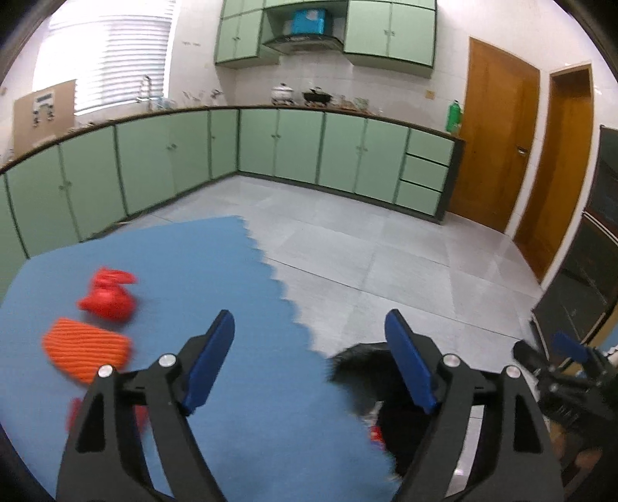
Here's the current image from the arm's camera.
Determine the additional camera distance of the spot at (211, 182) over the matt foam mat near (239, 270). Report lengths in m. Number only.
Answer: 1.85
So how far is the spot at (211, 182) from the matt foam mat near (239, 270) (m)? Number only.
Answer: 2.19
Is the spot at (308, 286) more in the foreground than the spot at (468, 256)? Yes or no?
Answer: yes
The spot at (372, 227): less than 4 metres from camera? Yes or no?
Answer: yes
